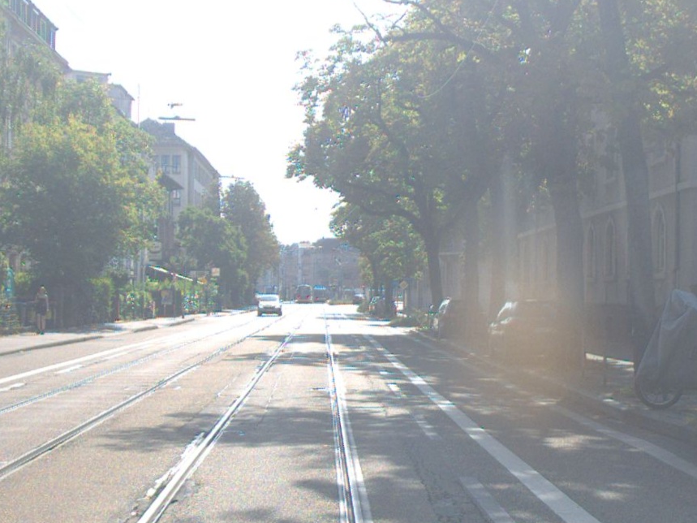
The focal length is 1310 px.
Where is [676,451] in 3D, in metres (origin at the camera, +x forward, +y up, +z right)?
(13.38, -1.86, 3.37)

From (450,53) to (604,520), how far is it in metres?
22.8

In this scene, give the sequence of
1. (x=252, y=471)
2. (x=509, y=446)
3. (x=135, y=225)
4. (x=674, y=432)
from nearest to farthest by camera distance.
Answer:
(x=252, y=471), (x=509, y=446), (x=674, y=432), (x=135, y=225)

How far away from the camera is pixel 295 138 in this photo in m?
56.4

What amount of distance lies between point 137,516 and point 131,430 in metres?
5.80

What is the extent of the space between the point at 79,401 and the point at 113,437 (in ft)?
16.1

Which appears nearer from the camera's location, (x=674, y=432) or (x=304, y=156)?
(x=674, y=432)

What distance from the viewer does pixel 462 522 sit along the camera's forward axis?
8979mm

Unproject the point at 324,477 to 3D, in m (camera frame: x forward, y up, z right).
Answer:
(10.97, -1.72, -0.20)

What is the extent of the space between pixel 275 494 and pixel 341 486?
0.74 m

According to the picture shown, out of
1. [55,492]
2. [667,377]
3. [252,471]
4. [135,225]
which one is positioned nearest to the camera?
[55,492]

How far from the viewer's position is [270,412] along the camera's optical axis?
17.0m

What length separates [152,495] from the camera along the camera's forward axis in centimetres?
997

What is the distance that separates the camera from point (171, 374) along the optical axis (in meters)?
25.1

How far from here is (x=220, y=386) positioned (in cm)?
2173

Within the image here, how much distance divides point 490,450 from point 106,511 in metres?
4.82

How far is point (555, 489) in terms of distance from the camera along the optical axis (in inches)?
411

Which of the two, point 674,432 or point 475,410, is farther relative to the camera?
point 475,410

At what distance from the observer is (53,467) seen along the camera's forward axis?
37.8 feet

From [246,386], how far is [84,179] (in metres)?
38.8

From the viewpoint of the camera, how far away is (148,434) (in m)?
14.3

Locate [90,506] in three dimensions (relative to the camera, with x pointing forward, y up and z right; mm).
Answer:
(9448, -1681, -1857)

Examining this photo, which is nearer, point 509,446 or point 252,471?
point 252,471
